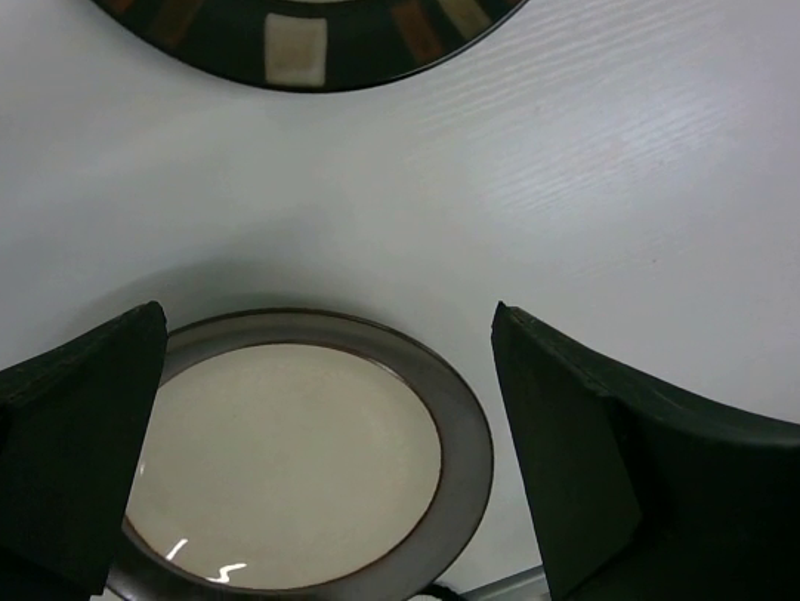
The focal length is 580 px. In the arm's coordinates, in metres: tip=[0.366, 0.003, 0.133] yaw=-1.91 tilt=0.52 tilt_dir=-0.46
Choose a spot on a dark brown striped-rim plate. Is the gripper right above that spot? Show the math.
Dark brown striped-rim plate: pixel (234, 31)
Where the gripper would land: (317, 193)
Error right in the picture ≈ -0.030 m
Error up in the picture ≈ 0.070 m
Picture right, in the arm's axes = (cos(yaw), sin(yaw)) = (cos(-1.91), sin(-1.91)) = (-0.333, -0.943)
Picture up, in the arm's axes = (-sin(yaw), cos(yaw)) = (0.943, -0.333)
Move = error right × picture right + error up × picture up = -0.030 × (-0.333, -0.943) + 0.070 × (0.943, -0.333) = (0.076, 0.005) m
Goal = tip + move = (0.366, 0.003) + (0.076, 0.005) = (0.442, 0.008) m
Length of the move = √(0.076² + 0.005²) = 0.076 m
Lined up (within 0.02 m)? 0.076 ≥ 0.02, so no
